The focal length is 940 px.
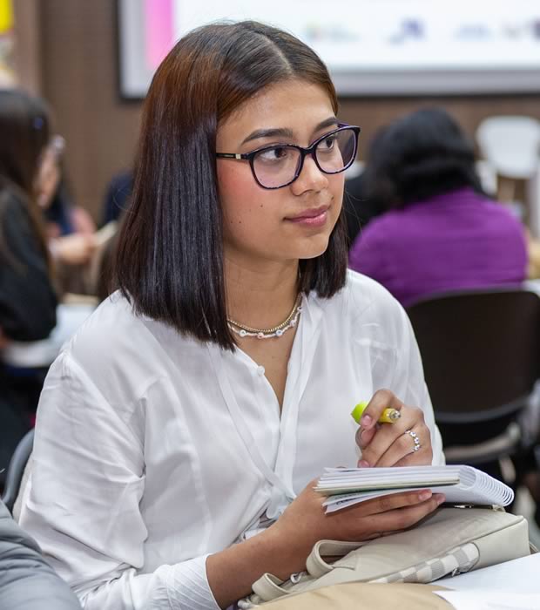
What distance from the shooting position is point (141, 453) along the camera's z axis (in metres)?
1.35

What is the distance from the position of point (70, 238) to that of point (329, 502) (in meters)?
2.86

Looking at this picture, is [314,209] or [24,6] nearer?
[314,209]

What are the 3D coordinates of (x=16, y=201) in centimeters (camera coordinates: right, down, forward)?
(-74, -30, 274)

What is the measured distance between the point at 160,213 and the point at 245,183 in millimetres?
133

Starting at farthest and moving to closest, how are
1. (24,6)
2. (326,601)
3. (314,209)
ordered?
(24,6) → (314,209) → (326,601)

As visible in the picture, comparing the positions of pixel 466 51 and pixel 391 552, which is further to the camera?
pixel 466 51

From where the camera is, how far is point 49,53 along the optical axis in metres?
5.64

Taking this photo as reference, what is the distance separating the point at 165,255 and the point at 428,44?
4.74 meters

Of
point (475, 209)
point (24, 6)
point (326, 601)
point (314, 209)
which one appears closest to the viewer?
point (326, 601)

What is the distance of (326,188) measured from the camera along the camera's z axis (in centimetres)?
133

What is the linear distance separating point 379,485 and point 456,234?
5.57ft

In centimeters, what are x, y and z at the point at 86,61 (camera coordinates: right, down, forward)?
(-110, -146, 565)

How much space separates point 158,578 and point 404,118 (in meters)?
1.98

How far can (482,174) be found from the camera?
4586 millimetres

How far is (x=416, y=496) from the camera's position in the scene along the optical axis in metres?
1.19

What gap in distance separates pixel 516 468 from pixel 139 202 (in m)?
1.75

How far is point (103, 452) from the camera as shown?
1305 mm

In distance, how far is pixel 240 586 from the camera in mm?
1283

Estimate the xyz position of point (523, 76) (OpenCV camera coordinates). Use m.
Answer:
(1.56, -1.41, 5.81)

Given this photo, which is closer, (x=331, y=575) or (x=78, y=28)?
(x=331, y=575)

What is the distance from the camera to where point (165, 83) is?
133cm

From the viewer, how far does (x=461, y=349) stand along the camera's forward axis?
8.13 feet
